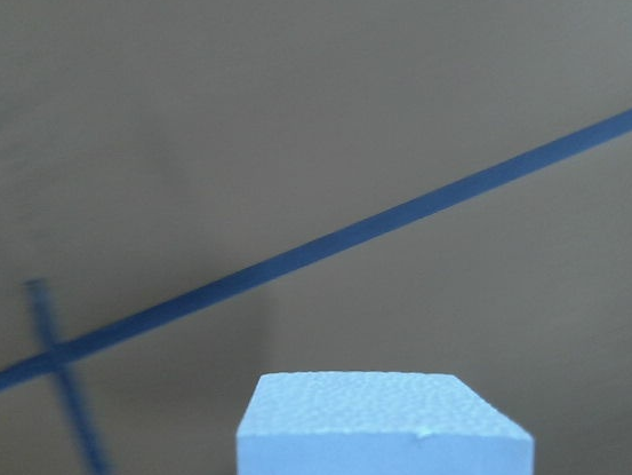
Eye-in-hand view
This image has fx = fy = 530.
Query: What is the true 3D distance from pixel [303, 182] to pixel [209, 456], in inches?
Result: 5.2 inches
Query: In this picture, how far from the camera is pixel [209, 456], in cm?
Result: 24.2 centimetres
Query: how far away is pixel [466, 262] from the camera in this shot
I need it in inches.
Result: 9.7 inches
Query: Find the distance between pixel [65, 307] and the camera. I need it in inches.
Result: 9.5 inches
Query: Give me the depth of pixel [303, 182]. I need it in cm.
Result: 24.5 centimetres
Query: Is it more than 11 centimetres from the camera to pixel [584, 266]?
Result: Yep
